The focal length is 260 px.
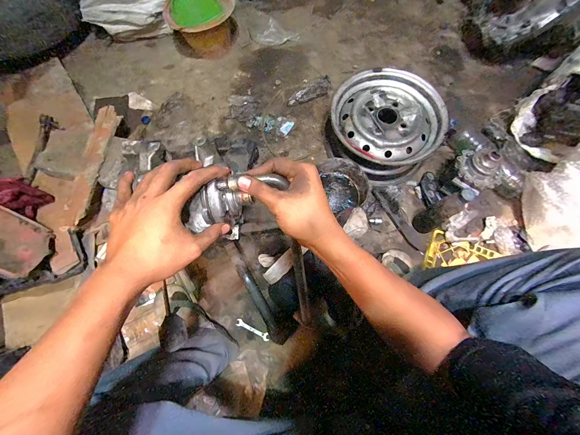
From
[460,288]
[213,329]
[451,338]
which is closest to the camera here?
[451,338]

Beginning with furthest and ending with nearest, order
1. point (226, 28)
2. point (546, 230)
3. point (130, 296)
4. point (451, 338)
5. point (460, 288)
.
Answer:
point (226, 28)
point (546, 230)
point (460, 288)
point (451, 338)
point (130, 296)

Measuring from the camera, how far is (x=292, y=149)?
94.7 cm

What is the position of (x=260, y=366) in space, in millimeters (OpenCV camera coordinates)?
(-79, 405, 701)

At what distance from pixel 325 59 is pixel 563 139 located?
0.872 meters

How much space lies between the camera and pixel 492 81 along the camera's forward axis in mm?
909

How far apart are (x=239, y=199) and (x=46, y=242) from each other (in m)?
0.786

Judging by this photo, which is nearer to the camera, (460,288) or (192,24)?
(460,288)

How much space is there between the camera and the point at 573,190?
0.670 m

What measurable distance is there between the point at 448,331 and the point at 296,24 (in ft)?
4.253

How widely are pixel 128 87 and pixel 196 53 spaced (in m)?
0.317

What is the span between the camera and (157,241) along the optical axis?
26.2 centimetres

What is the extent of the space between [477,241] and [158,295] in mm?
967

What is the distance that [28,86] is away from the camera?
1032 mm

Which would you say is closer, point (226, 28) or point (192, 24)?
point (192, 24)

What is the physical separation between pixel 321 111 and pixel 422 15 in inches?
27.01

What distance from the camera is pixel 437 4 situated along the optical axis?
43.55 inches

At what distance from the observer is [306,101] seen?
0.963 meters

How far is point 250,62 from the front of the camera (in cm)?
105.2

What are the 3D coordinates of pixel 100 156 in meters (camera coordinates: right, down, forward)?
(-0.591, -0.190, 0.805)

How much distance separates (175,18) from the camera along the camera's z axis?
93.1 centimetres

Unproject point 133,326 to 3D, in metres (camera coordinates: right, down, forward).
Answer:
(-0.441, 0.307, 0.725)

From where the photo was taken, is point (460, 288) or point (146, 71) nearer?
point (460, 288)
